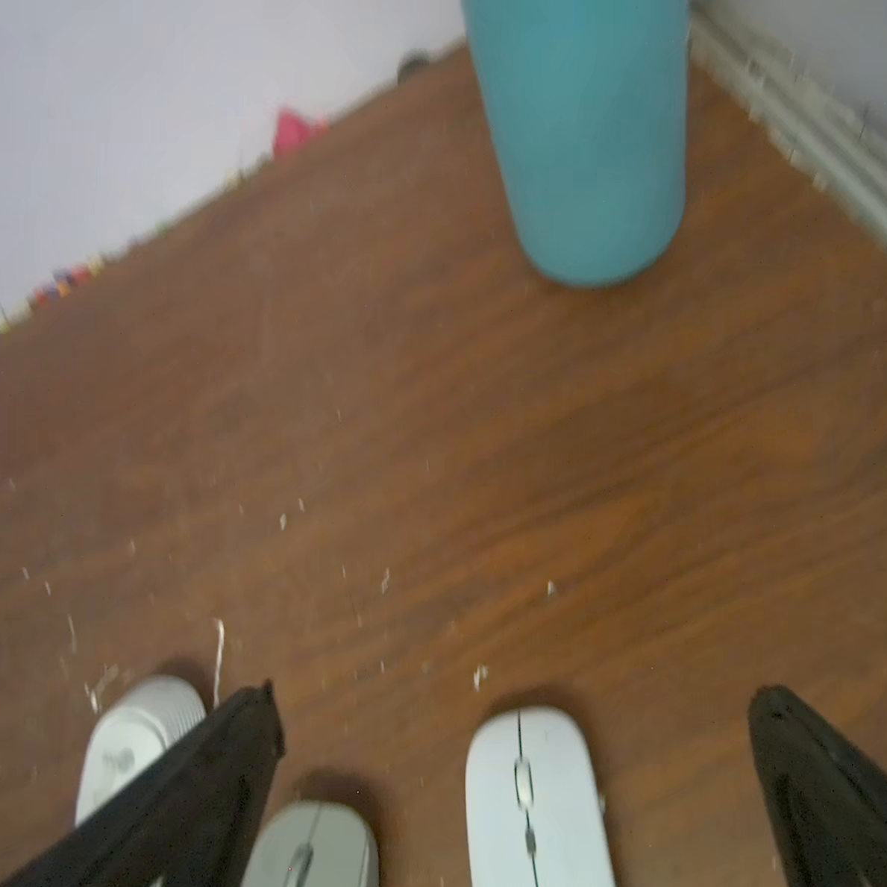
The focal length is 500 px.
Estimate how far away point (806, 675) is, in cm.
21.5
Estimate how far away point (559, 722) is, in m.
0.223
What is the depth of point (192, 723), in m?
0.268
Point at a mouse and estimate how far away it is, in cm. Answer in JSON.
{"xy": [538, 847], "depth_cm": 20.4}
